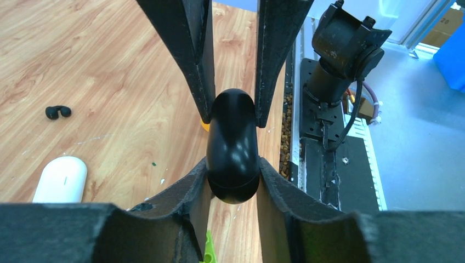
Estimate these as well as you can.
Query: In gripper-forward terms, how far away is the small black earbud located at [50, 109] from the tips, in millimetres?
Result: 126
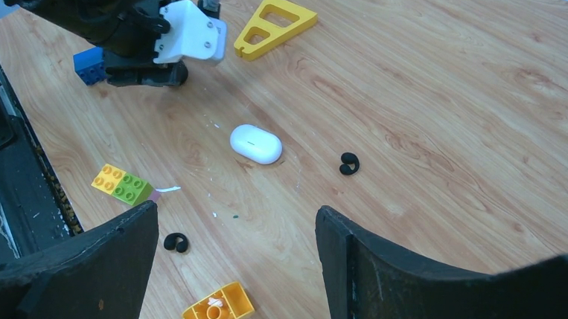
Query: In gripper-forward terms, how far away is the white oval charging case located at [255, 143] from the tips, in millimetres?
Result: 187
